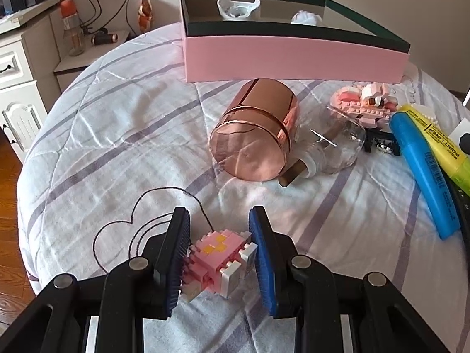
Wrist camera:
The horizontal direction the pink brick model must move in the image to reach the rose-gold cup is left.
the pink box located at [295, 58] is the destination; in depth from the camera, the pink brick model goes farther
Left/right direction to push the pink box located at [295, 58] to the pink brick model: right.
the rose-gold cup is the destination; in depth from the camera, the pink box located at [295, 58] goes closer
